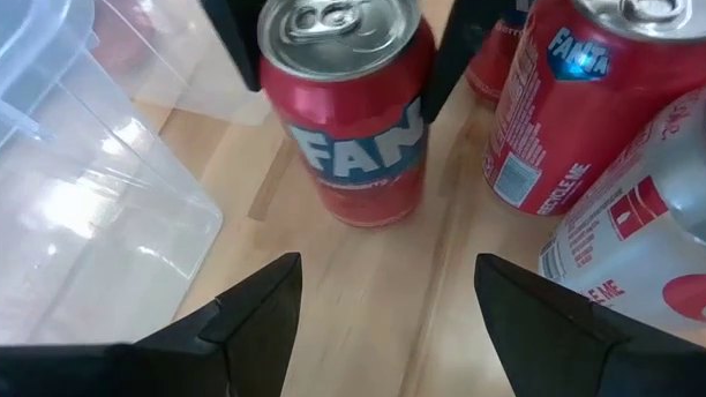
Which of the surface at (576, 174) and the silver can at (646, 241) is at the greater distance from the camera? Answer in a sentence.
The surface at (576, 174) is the more distant one.
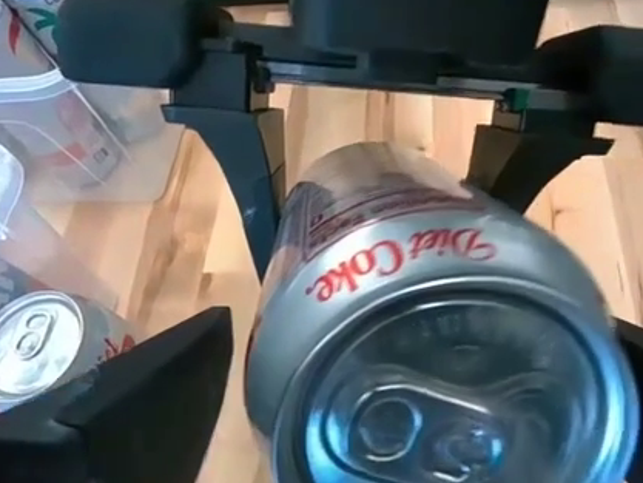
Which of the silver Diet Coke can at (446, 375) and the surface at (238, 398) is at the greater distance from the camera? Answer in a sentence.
The surface at (238, 398) is the more distant one.
